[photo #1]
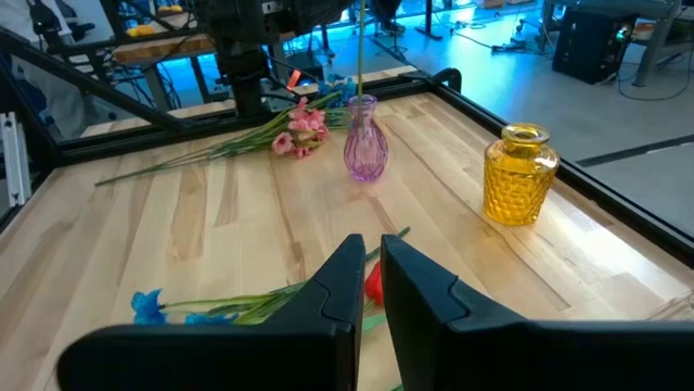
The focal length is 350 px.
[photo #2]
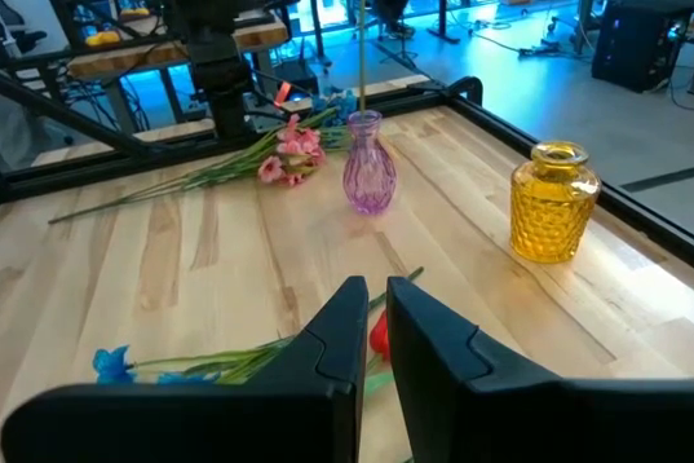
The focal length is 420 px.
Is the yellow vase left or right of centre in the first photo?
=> Right
